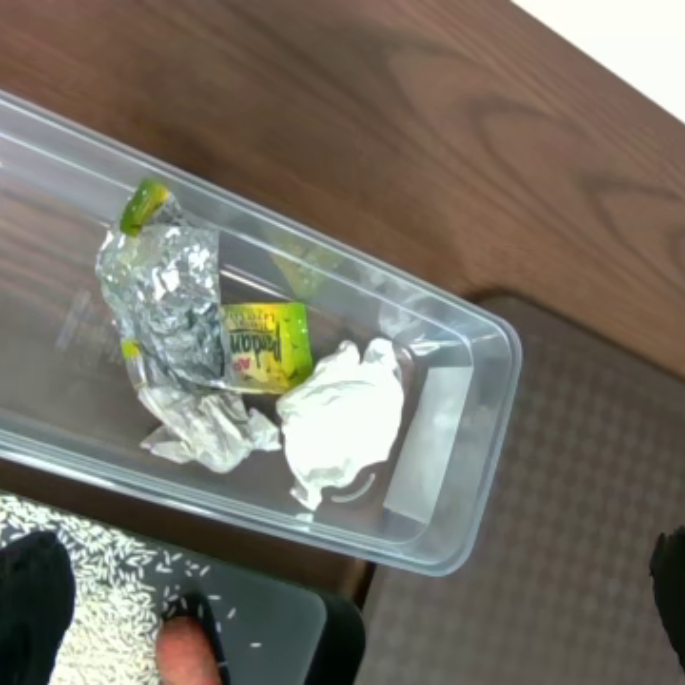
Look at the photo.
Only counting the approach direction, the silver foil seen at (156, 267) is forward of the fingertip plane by 0.190 m.
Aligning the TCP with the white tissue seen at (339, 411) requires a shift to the left.
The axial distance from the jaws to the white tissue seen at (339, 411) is 0.229 m.
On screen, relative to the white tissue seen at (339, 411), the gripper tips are lower.
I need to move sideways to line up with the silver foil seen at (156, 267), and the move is 0.089 m left.
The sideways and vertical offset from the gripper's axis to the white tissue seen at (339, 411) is 0.011 m left and 0.118 m down.
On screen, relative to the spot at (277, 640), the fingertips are higher.
